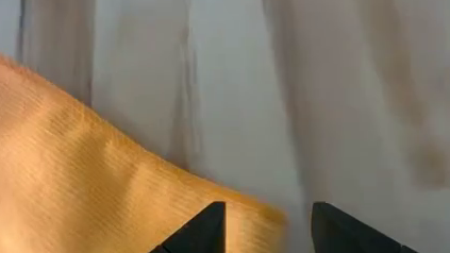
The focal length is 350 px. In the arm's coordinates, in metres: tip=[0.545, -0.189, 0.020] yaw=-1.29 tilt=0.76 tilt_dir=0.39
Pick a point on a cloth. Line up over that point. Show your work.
Cloth: at (40, 202)
Spot straight below the gripper: (275, 233)
Offset right in the picture ≈ -0.097 m
Offset up in the picture ≈ 0.013 m
Picture right, in the arm's axes = (cos(yaw), sin(yaw)) = (cos(-1.29), sin(-1.29)) = (0.277, -0.961)
Picture up, in the arm's axes = (-sin(yaw), cos(yaw)) = (0.961, 0.277)
Move = offset right * picture right + offset up * picture up = -0.097 * (0.277, -0.961) + 0.013 * (0.961, 0.277) = (-0.014, 0.097) m
Target = tip + move = (0.545, -0.189) + (-0.014, 0.097) = (0.531, -0.092) m
Distance to move = sqrt((-0.014)^2 + 0.097^2) = 0.098 m
Lined up before moving (within 0.02 m)? 0.098 >= 0.02, so no
